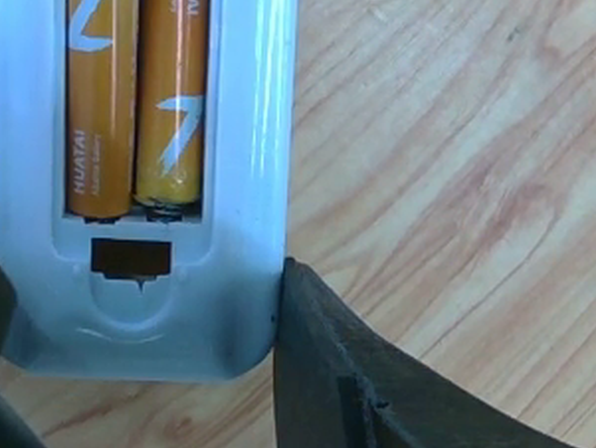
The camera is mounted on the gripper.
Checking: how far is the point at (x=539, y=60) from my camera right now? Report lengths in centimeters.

15.5

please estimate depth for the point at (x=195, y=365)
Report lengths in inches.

5.4

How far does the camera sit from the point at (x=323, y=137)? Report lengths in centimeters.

15.2

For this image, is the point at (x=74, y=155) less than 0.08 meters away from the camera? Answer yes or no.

No.

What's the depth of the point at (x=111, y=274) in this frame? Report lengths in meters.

0.133

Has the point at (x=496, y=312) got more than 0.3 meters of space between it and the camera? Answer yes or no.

No.

